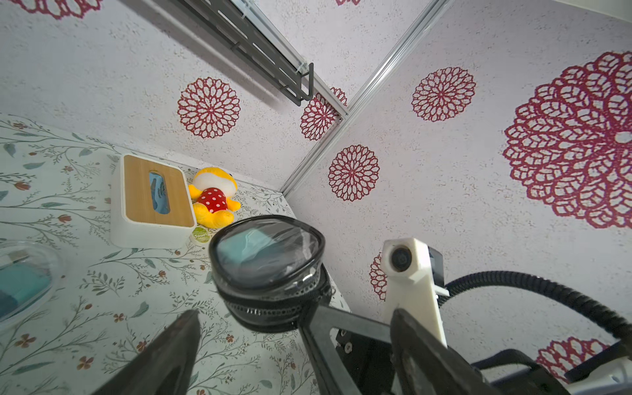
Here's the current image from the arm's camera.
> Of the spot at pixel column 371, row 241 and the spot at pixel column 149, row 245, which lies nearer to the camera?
The spot at pixel column 149, row 245, by the look of it.
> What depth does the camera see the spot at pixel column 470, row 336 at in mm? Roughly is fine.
It's about 569 millimeters away.
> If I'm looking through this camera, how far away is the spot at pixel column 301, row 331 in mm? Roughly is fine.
It's roughly 118 millimeters from the lens.
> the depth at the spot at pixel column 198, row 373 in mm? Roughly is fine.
Maybe 324 millimeters.
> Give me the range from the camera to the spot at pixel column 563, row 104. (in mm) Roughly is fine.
About 527 millimeters.
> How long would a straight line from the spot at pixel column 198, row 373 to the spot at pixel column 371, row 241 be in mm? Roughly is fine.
Looks like 606 millimeters.
